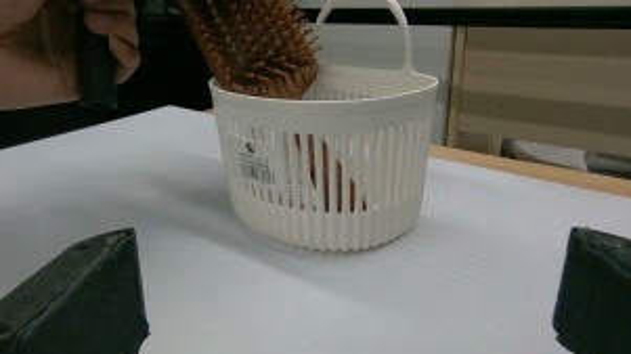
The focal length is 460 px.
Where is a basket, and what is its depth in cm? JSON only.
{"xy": [323, 151], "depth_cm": 26.6}
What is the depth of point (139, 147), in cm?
52.0
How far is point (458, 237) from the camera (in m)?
0.314
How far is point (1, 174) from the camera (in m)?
0.457
